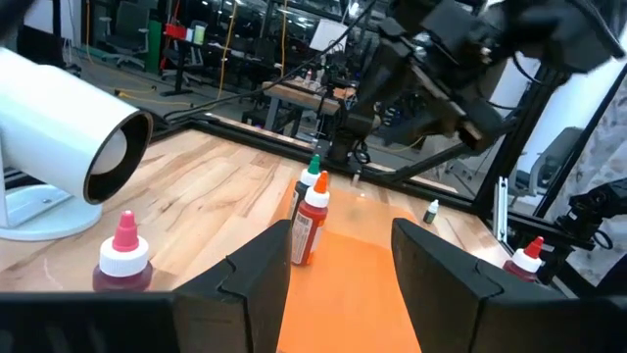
How far is the pink-capped bottle at (122,260) displaced sideways from the gripper fingers? Answer: 13.2 centimetres to the left
Camera distance of the pink-capped bottle at (122,260)? Answer: 19.8 centimetres
Report the pink-capped bottle at (122,260)'s offset above or below the gripper's aim line in the tool frame. Answer: 6.0 centimetres down
